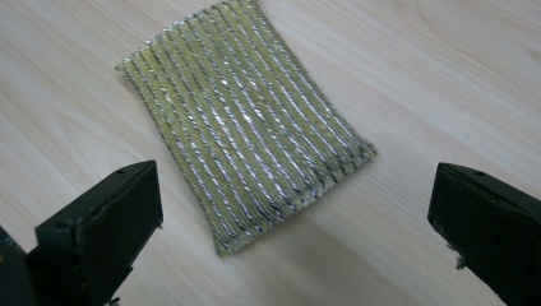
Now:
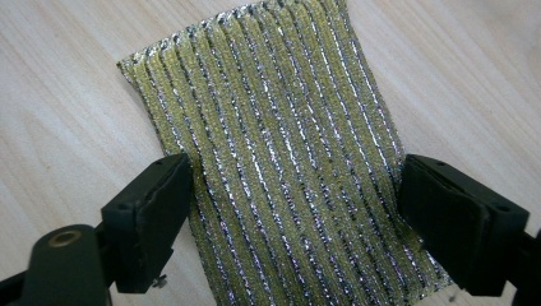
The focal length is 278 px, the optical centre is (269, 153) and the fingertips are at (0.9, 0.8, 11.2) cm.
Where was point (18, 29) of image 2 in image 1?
[39, 55]
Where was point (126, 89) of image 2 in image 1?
[127, 87]
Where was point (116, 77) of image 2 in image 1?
[116, 78]
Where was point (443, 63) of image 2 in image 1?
[335, 22]
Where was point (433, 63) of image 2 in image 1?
[327, 24]
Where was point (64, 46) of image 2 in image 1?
[77, 65]
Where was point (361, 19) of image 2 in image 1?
[272, 7]
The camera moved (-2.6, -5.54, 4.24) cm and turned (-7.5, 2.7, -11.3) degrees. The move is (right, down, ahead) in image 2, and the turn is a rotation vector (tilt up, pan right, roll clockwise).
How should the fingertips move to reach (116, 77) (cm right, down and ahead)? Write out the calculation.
In image 1: (116, 78)
Lens distortion: small
Without the rotation = (116, 78) rotated by (7.5, -2.7, 11.3) degrees = (113, 2)
Shift in y = 2 - 77 = -75 px
Pixels from centre = 2 - 153 = -151 px
Depth = (focal length * move down - pixels from centre * move ahead) / shift = (278 * (-5.54) - (-151) * 4.24) / (-75) = (-1540.12 - (-640.24)) / (-75) = -899.88 / (-75) = 12.0 cm
Right of the camera = (x - centre x) * depth / focal length = (116 - 269) * 12.0 / 278 = -6.6 cm
Down from the camera = (y - centre y) * depth / focal length = (77 - 153) * 12.0 / 278 = -3.3 cm
From the fingertips = (right, down, depth) - fingertips = (-6.6, -3.3, 12.0) - (0.9, 0.8, 11.2) = (-7.5, -4.1, 0.8) cm
Between the fingers? no
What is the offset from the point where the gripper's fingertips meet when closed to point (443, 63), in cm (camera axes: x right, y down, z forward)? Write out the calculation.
In image 1: (335, 22)
Lens distortion: small
Without the rotation = (335, 22) rotated by (7.5, -2.7, 11.3) degrees = (355, -8)
Shift in x = 355 - 443 = -88 px
Pixels from centre = 355 - 269 = 86 px
Depth = (focal length * move right - pixels from centre * move ahead) / shift = (278 * (-2.6) - 86 * 4.24) / (-88) = (-722.8 - 364.64) / (-88) = -1087.44 / (-88) = 12.4 cm
Right of the camera: about 7.9 cm
Down from the camera: about -4.1 cm
From the fingertips = (right, down, depth) - fingertips = (7.9, -4.1, 12.4) - (0.9, 0.8, 11.2) = (7.0, -4.9, 1.2) cm
Between the fingers? no
